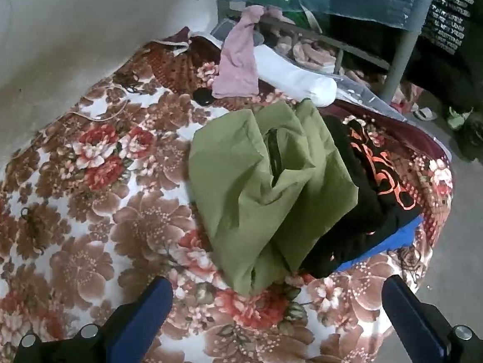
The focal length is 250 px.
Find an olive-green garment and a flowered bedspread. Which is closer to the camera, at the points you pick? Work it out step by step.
Olive-green garment: at (260, 232), depth ~ 37.7 cm
Flowered bedspread: at (88, 213), depth ~ 58.7 cm
Compare the depths: 37.7 < 58.7
Closer: olive-green garment
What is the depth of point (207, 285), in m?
0.522
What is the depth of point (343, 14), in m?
0.708
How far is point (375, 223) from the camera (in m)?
0.402
